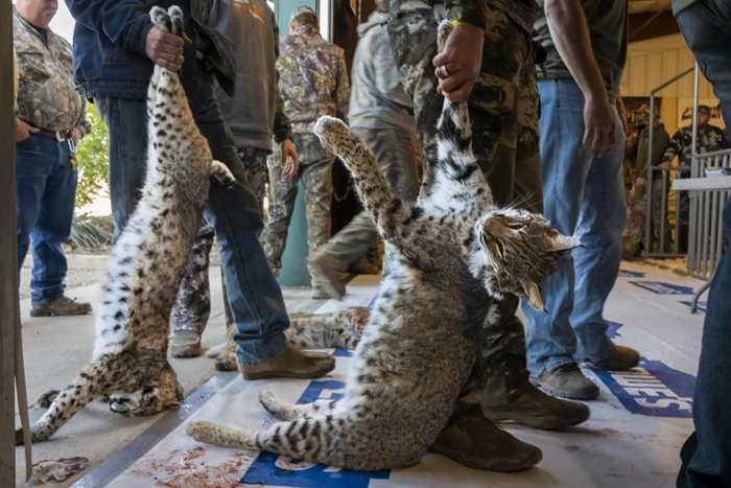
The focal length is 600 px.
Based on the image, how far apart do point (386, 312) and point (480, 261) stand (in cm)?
37

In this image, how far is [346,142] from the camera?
6.73ft

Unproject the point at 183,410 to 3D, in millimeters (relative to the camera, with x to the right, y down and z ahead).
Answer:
(-775, 706, 2568)

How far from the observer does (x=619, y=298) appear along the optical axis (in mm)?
5551

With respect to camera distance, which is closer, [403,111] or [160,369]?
[160,369]

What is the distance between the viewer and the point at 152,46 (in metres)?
2.37

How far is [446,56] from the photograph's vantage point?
1848 mm

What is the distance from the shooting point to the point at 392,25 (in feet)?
7.41

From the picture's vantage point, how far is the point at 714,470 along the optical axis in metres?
1.39

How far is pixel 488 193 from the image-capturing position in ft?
6.74

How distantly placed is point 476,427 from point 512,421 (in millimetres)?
411

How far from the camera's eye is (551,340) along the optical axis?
2.88m

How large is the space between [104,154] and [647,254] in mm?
7841

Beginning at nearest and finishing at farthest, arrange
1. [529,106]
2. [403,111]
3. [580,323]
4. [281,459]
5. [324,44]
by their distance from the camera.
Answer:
[281,459] < [529,106] < [580,323] < [403,111] < [324,44]

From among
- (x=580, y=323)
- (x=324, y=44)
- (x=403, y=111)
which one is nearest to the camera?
(x=580, y=323)

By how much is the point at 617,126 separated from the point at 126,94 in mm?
2361

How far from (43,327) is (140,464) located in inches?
99.9

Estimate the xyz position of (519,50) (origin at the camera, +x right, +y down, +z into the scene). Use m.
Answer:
(0.55, -0.69, 2.17)

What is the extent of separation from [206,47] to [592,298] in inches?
91.9

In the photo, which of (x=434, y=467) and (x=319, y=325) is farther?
(x=319, y=325)

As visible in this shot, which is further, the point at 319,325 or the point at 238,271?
the point at 319,325

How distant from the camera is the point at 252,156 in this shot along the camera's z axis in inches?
149

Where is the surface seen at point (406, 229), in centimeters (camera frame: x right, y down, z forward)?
(14, -5, 206)
